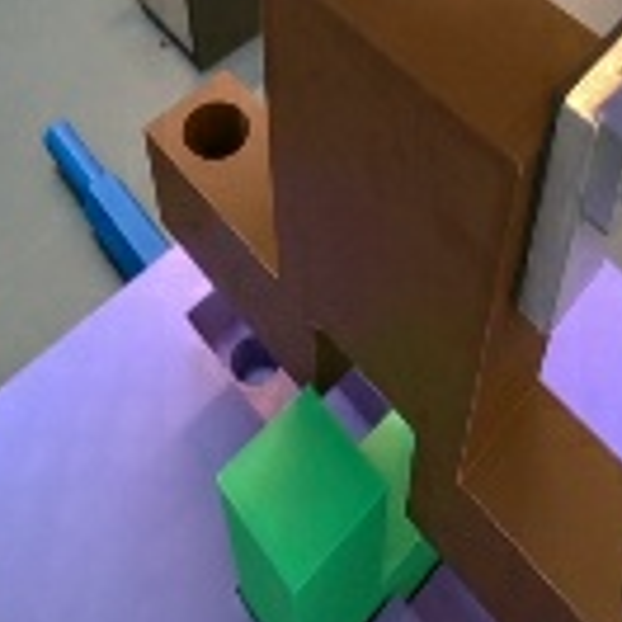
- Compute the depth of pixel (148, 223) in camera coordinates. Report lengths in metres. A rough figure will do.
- ~0.34 metres.
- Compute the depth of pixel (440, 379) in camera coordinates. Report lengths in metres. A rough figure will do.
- ~0.15 metres.
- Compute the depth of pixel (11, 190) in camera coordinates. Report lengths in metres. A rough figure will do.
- ~0.38 metres.
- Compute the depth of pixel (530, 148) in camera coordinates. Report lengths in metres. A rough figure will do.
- ~0.11 metres.
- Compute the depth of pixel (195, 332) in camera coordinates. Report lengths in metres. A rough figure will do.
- ~0.27 metres.
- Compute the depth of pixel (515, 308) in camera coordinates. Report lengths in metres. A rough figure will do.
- ~0.14 metres.
